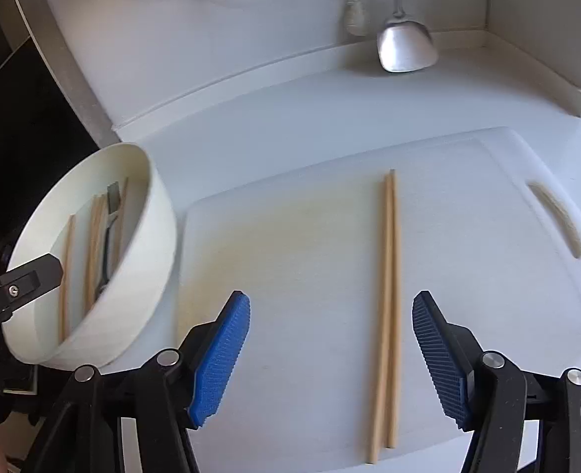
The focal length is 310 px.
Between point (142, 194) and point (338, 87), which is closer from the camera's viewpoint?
point (142, 194)

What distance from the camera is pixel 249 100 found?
45.7 cm

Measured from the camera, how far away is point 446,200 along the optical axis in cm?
24.6

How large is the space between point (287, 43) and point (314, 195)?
0.31 metres

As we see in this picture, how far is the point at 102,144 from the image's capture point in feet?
1.43

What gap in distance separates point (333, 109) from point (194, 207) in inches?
8.68

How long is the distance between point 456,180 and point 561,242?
0.392ft

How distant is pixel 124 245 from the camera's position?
308 millimetres

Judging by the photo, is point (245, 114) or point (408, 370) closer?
point (408, 370)

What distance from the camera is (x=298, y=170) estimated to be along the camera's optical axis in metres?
0.32

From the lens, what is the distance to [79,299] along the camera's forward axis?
0.28 m

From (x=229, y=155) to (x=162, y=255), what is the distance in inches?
6.62

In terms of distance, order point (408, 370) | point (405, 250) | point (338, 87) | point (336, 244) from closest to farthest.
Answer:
1. point (408, 370)
2. point (405, 250)
3. point (336, 244)
4. point (338, 87)

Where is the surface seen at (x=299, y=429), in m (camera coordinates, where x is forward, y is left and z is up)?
(0.178, -0.002, -0.131)

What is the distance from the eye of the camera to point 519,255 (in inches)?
7.73

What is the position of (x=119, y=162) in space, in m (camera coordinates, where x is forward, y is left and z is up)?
(0.357, 0.234, 0.095)

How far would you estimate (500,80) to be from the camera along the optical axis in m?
0.35

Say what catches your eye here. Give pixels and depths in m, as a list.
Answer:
- fork (108,231): 0.325 m
- metal spatula (403,48): 0.368 m
- bowl (141,286): 0.240 m
- white cutting board (290,236): 0.269 m
